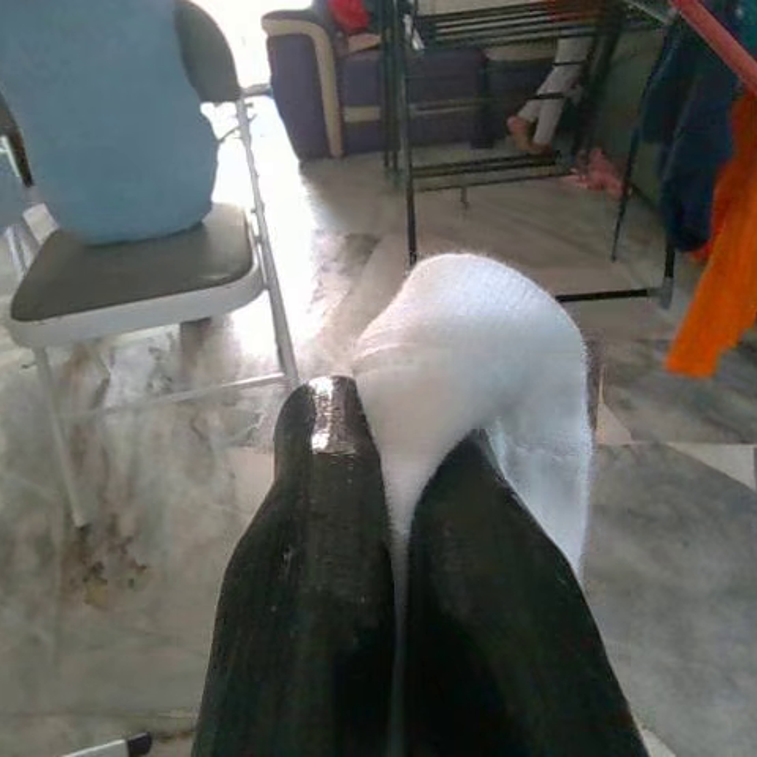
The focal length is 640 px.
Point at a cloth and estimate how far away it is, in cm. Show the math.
Location: (92, 79)
Opposite edges: (22, 132), (188, 81)
Size in the image = √((188 - 22)² + (132 - 81)²) = 174 px
Actual size ≈ 25.4 cm
Distance = focal length × actual size / size in the image = 640 × 25.4 / 174 = 93.4 cm
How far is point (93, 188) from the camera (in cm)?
95.1
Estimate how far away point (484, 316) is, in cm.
7.8
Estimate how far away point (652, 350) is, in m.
1.236
